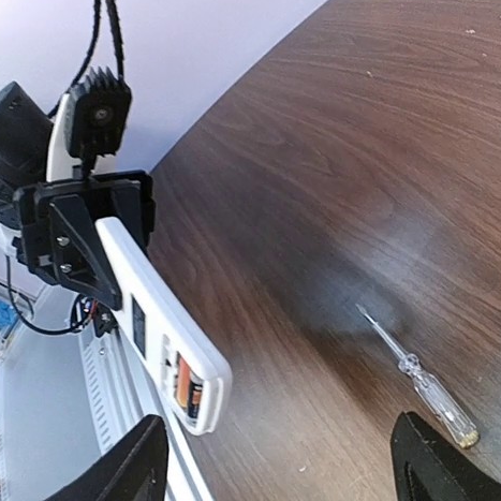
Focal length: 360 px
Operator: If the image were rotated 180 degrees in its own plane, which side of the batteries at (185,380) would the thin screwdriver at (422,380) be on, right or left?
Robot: Left
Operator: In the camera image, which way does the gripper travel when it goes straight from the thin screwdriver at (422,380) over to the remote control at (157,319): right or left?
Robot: Left
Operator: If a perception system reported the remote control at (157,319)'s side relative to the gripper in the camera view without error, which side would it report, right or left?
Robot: Left
